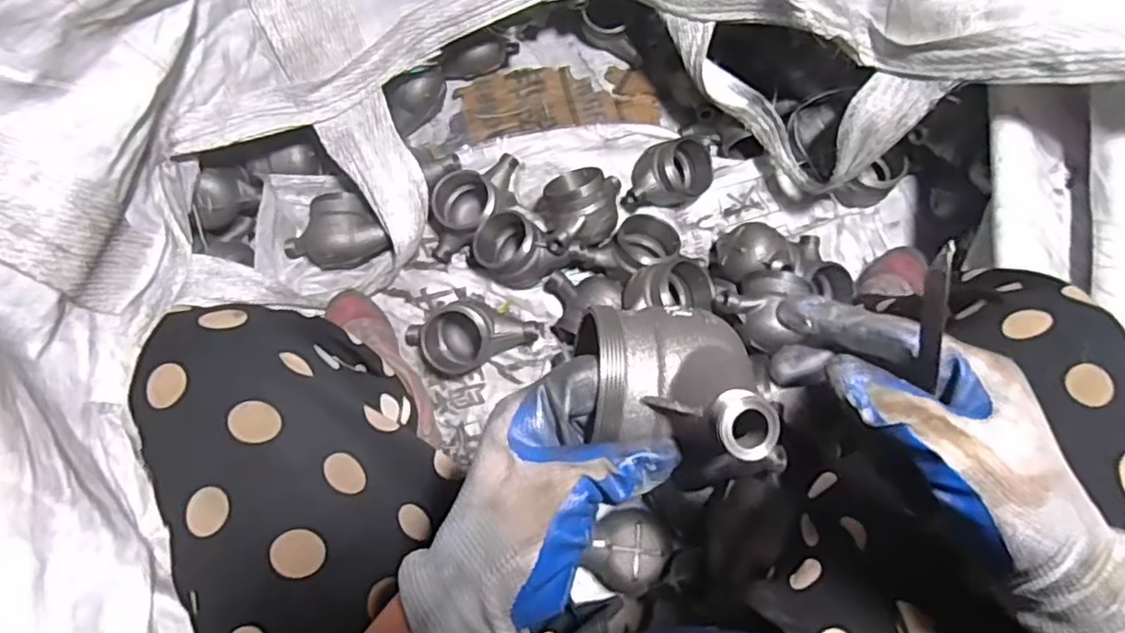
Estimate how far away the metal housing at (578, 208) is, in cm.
83.9
